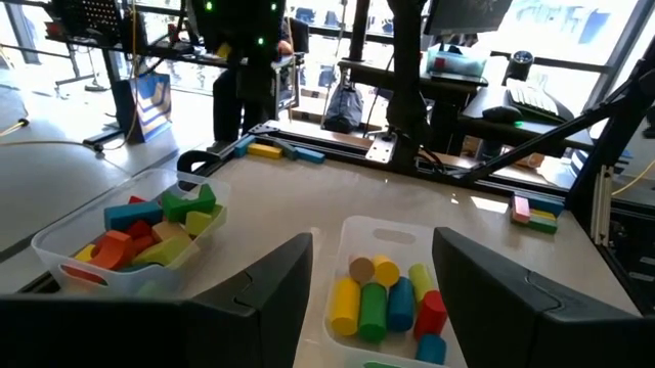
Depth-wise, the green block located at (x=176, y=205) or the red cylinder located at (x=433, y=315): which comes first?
red cylinder
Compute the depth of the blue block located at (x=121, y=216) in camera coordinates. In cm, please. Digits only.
39.8
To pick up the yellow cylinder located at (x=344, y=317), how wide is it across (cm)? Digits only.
3.0
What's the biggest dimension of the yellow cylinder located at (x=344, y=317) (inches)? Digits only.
2.5
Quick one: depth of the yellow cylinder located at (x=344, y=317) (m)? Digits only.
0.354
